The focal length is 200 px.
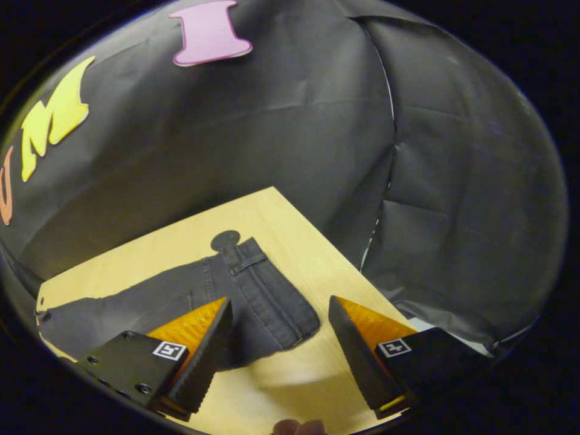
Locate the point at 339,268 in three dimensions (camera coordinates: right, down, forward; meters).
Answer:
(0.062, 0.072, 0.230)

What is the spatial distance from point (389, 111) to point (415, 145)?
5.06 inches

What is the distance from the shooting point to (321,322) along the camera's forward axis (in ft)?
0.543

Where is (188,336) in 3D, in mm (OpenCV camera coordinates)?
(-57, 77, 80)

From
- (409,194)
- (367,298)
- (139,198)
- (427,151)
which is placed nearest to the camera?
(367,298)

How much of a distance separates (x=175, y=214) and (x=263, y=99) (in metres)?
0.359

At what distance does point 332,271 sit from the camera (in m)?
0.228

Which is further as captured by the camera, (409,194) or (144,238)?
(409,194)

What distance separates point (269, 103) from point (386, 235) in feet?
2.026

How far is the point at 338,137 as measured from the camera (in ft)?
1.432

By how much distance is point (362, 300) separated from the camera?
0.183 meters

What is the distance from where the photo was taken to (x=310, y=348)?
5.51 inches

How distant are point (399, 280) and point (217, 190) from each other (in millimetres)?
799

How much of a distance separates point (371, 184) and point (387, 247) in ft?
1.027

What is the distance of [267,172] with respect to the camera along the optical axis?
1.469 ft

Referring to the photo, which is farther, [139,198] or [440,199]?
[440,199]

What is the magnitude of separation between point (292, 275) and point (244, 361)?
0.131 meters

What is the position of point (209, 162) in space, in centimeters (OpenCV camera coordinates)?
(-17.1, -13.6, 37.9)

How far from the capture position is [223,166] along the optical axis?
0.397m

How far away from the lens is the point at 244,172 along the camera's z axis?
42.7 cm

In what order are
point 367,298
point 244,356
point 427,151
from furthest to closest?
1. point 427,151
2. point 367,298
3. point 244,356

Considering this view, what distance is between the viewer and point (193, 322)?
0.097m

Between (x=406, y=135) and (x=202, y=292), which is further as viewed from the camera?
(x=406, y=135)
